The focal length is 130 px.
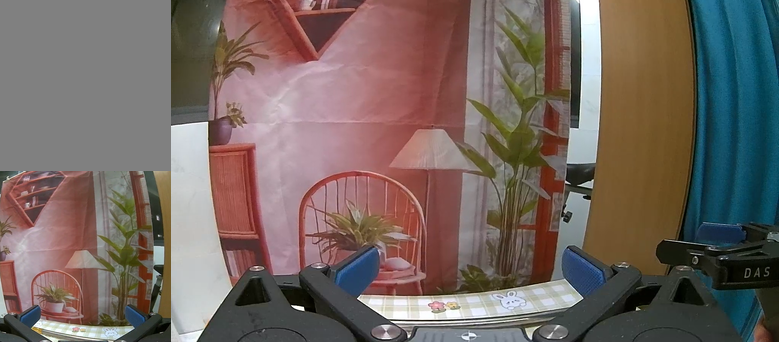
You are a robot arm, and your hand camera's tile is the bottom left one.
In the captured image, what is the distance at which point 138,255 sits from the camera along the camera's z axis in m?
0.827

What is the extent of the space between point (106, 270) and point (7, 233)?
87.8 cm

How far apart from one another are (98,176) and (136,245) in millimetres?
583

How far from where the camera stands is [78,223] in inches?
34.51

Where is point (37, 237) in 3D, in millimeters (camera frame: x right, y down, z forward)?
(-359, -152, 924)

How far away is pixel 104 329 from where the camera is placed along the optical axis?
2.161 ft

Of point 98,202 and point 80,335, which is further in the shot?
point 98,202

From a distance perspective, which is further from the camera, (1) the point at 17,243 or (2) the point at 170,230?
(1) the point at 17,243

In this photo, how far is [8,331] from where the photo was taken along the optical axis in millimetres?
67

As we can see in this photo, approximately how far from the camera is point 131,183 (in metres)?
0.813

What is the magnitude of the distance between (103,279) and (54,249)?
0.401 metres

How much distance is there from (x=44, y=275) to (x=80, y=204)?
1.895 feet

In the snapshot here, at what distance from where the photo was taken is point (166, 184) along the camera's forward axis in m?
0.564

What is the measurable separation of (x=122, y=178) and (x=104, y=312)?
1009 millimetres

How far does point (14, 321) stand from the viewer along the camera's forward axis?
68mm

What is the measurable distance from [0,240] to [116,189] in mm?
1044

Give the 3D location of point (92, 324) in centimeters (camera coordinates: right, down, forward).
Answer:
(5.4, 52.3, 89.9)

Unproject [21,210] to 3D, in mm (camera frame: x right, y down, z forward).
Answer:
(-520, -404, 938)

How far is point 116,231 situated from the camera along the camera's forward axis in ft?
2.770

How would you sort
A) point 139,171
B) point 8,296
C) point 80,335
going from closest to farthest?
point 80,335 → point 139,171 → point 8,296

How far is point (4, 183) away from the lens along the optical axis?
0.964 metres

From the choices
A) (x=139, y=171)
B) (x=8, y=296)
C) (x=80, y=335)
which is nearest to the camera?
(x=80, y=335)
